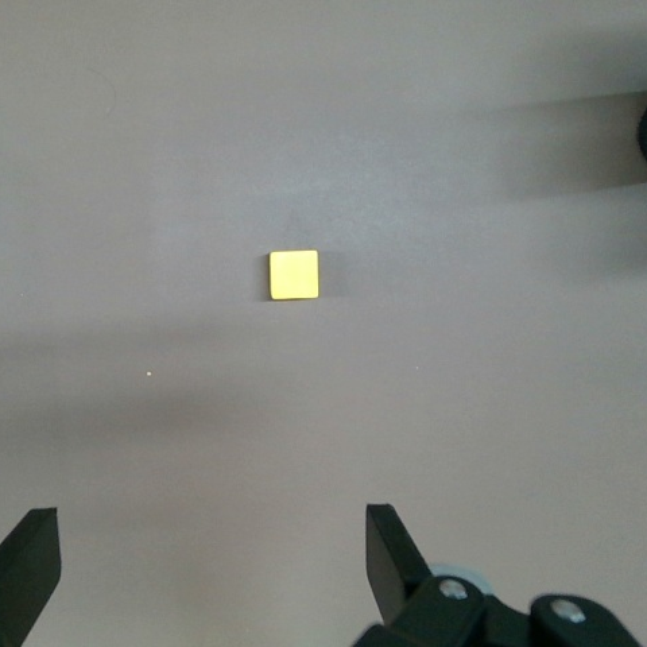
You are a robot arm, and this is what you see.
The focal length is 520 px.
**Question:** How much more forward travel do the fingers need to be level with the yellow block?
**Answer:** 40.3 cm

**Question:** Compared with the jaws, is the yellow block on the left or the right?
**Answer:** right

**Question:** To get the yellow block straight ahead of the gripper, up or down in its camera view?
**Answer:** up

